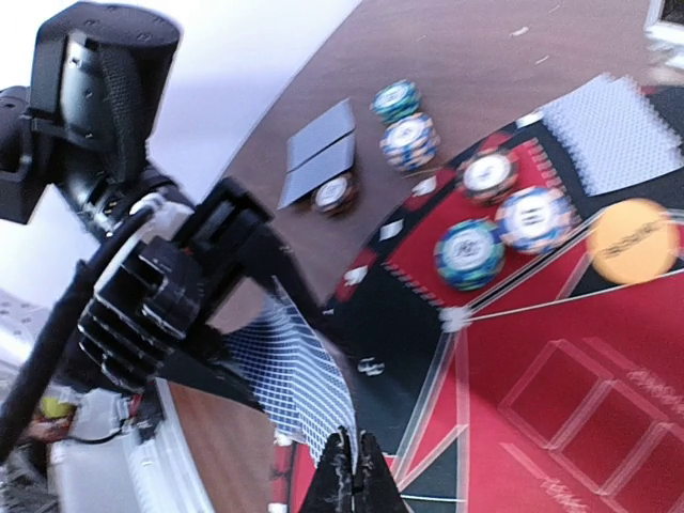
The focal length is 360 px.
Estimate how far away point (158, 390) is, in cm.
38.3
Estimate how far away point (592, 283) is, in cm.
16.1
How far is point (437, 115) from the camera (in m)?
0.291
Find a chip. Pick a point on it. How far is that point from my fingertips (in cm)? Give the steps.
Where the fingertips would meet: at (353, 447), depth ≈ 9.2 cm
Chip: at (468, 253), depth ≈ 20.6 cm
Forward = object depth - fingertip depth = 20.6 - 9.2 = 11.4 cm
Right of the fingertips ≈ 7.0 cm
Down from the fingertips ≈ -5.4 cm
Total distance = sqrt(forward^2 + right^2 + down^2) = sqrt(11.4^2 + 7.0^2 + (-5.4)^2) = 14.4 cm
